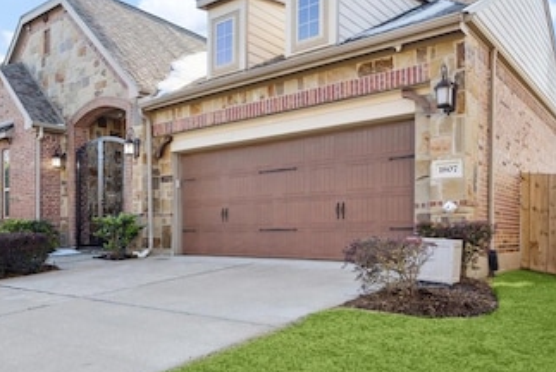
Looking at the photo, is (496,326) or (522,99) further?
(522,99)

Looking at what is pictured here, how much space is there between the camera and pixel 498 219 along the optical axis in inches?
347

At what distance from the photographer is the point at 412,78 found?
28.0 feet

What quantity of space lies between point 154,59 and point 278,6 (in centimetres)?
348

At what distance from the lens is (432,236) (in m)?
7.40

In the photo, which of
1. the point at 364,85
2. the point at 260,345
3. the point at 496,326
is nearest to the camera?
the point at 260,345

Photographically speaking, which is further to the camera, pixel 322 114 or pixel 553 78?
pixel 553 78

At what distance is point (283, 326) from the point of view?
16.1ft

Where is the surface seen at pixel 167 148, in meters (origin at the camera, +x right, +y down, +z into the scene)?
(-2.48, -0.83, 11.63)

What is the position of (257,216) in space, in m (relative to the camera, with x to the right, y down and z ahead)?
(-0.44, 0.59, 10.33)

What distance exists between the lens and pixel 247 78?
10.2 metres

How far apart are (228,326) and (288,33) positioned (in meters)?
6.99

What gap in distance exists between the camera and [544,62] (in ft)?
47.8

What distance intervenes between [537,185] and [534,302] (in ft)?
12.7

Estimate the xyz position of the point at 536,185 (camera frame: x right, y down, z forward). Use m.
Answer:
(4.10, 0.03, 9.68)

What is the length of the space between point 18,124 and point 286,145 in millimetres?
8250

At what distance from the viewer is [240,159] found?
1074 cm

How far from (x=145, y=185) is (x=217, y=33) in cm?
366

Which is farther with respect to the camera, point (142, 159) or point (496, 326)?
point (142, 159)

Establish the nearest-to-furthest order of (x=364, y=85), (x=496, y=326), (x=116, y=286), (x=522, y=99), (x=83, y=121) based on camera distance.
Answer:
(x=496, y=326) → (x=116, y=286) → (x=364, y=85) → (x=522, y=99) → (x=83, y=121)

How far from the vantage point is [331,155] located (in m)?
9.55

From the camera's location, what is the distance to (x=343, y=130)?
31.0ft

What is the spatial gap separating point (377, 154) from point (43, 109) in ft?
30.2
